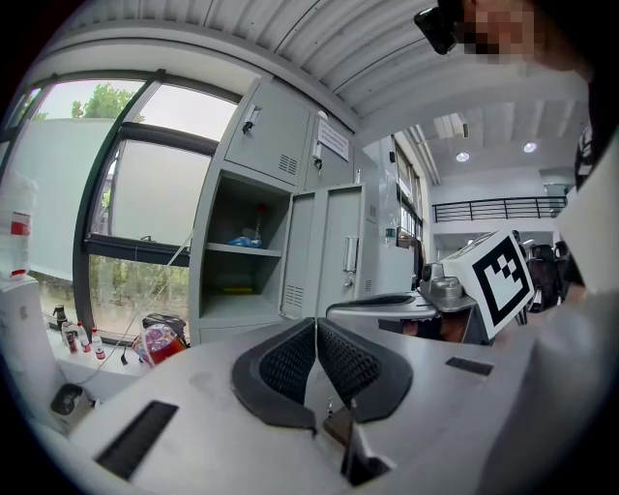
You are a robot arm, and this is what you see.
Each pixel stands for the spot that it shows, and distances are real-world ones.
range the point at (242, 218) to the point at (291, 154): 0.430 m
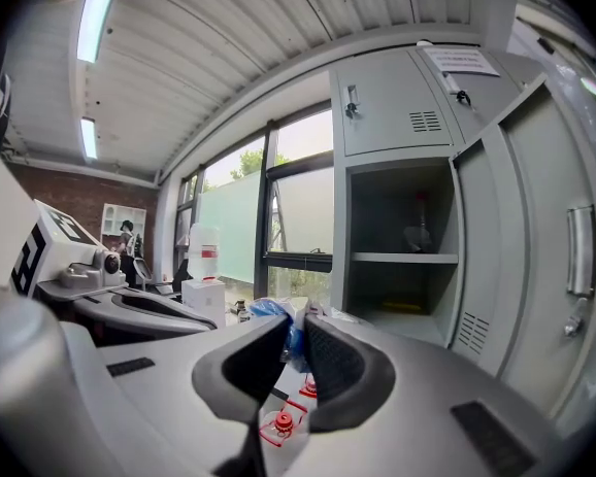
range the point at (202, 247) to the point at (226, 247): 0.761 m
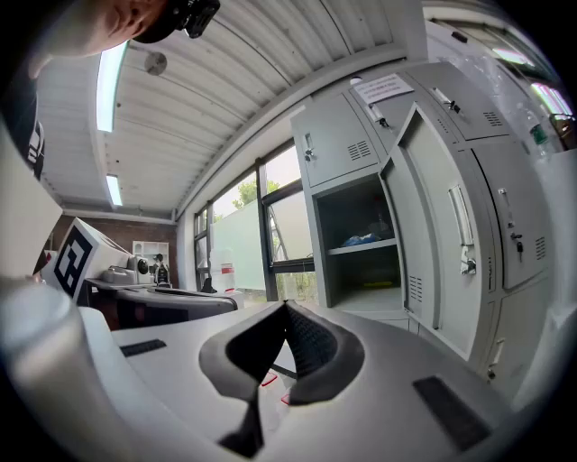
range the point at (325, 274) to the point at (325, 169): 0.381 m
